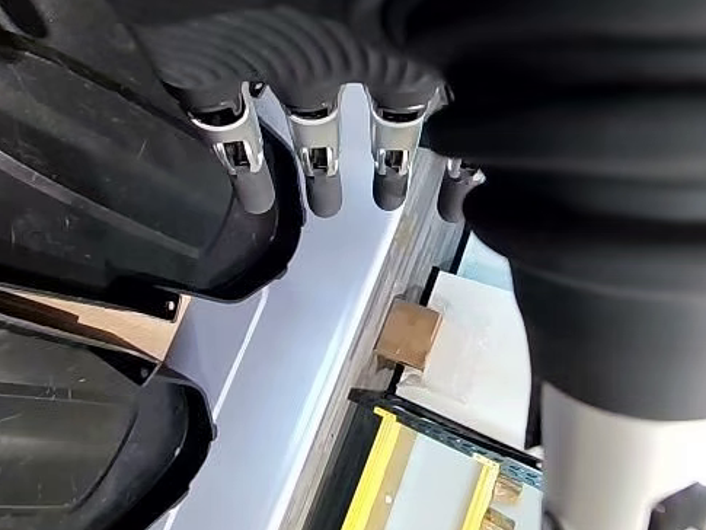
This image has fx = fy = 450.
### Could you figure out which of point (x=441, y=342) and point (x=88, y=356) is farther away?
point (x=441, y=342)

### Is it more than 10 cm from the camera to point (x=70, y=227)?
yep

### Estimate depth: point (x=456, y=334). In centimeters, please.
122.2

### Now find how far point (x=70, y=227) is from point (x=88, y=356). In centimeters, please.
7.7

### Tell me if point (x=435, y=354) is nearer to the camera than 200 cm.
yep

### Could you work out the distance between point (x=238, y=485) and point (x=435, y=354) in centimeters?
89.9

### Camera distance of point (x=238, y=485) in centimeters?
36.2

